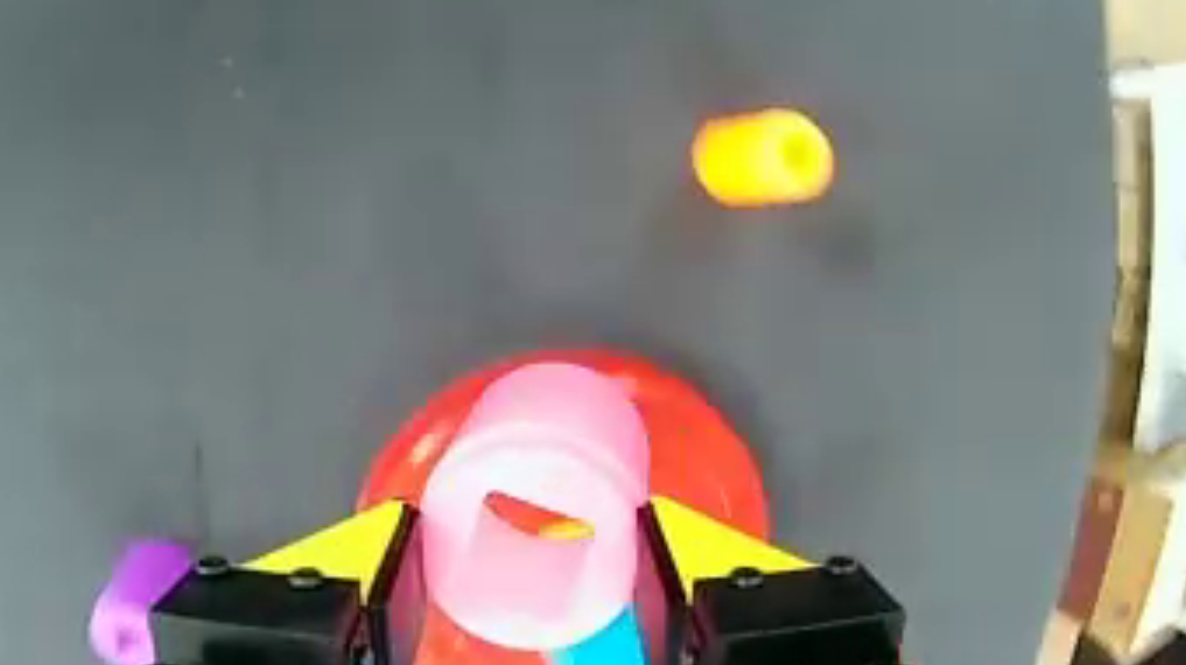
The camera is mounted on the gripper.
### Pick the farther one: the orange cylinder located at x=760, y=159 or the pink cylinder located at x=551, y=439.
It would be the orange cylinder.

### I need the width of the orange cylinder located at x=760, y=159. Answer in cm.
About 3.4 cm.

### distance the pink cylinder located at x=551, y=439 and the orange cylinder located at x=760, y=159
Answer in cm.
It comes to 15.8 cm.

